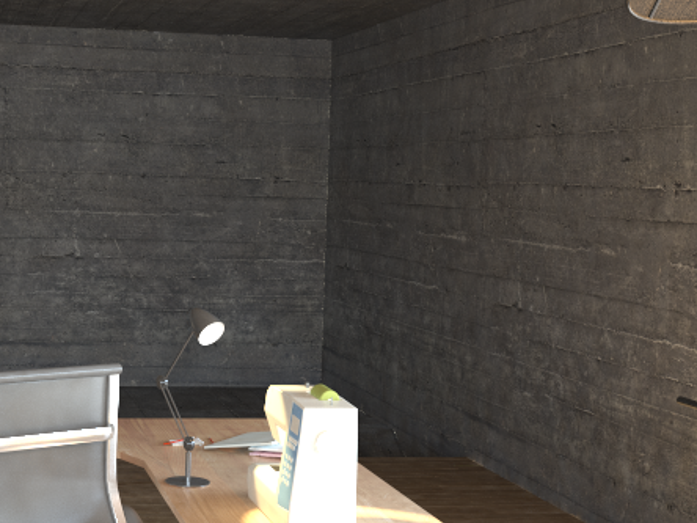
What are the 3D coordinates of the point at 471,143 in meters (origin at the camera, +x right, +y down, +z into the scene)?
(0.66, -0.64, 7.60)

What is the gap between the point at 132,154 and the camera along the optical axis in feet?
32.7

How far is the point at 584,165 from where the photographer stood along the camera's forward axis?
629 centimetres

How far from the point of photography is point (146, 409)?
29.9ft

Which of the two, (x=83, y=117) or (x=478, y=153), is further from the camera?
(x=83, y=117)

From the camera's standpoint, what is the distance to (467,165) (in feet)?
25.1

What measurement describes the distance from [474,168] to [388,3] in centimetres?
129

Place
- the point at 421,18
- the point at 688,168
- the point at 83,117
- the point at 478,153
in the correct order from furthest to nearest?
1. the point at 83,117
2. the point at 421,18
3. the point at 478,153
4. the point at 688,168

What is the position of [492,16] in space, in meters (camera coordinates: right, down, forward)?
(0.75, -1.29, 7.34)

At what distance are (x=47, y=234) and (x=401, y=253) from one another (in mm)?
2728

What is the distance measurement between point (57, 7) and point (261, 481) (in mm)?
6222

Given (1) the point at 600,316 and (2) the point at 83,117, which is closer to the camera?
(1) the point at 600,316

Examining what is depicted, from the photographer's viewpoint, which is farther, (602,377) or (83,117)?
(83,117)

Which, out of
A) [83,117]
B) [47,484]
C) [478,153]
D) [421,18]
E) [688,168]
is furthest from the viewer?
[83,117]

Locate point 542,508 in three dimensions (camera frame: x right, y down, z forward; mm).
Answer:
(868, 1115, 6493)

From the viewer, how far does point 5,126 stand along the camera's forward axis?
31.8ft

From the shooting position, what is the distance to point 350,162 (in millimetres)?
9803

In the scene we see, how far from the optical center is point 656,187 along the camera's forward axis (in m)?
5.68

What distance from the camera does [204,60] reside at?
397 inches

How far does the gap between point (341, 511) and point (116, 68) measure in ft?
24.8

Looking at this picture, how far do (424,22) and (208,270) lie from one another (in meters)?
2.80

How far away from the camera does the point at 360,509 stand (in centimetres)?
306

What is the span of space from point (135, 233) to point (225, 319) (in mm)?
927
